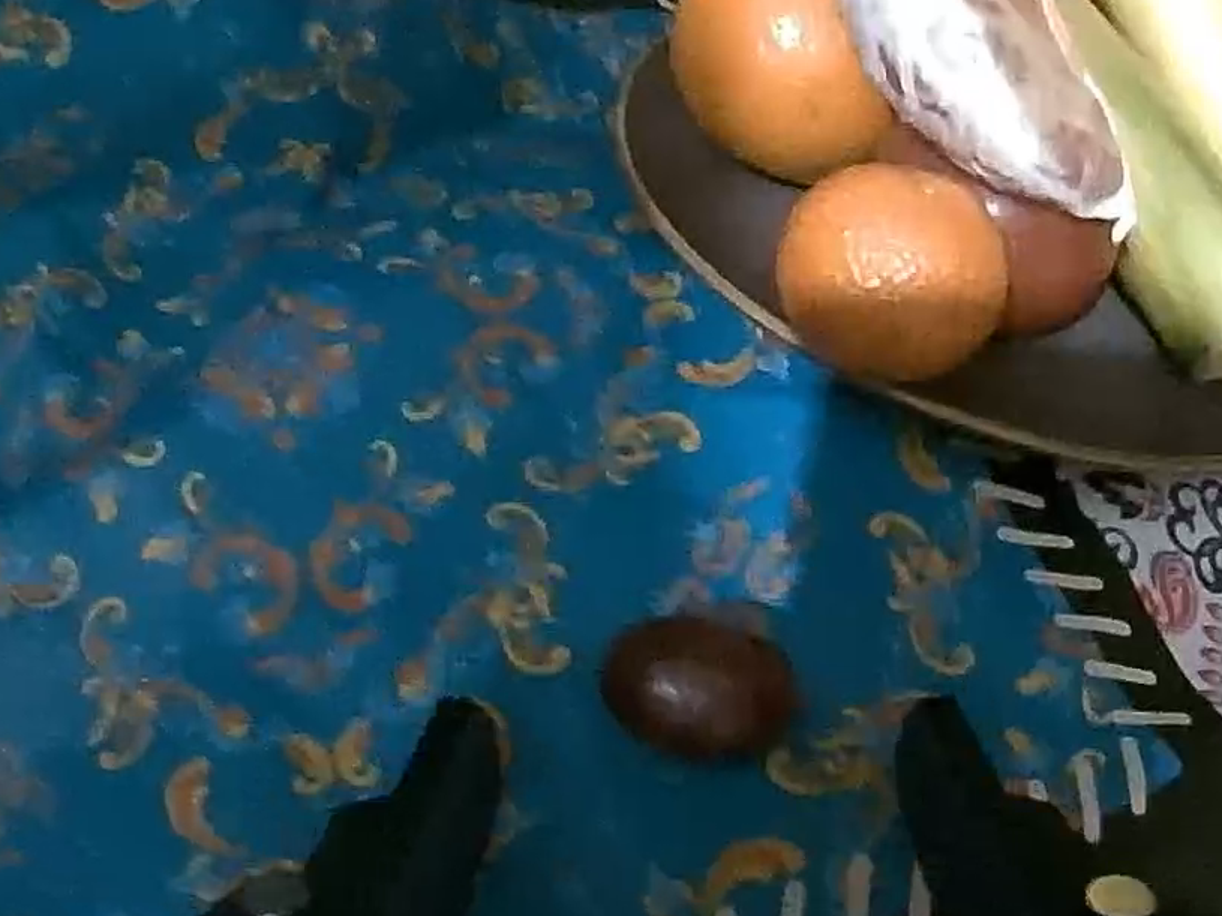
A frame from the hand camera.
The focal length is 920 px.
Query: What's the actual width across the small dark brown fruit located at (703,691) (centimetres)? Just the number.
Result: 2.7
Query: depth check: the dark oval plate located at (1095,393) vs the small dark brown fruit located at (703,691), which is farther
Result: dark oval plate
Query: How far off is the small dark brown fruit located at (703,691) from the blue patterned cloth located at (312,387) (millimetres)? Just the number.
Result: 91
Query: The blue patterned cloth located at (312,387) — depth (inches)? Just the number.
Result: 6.2
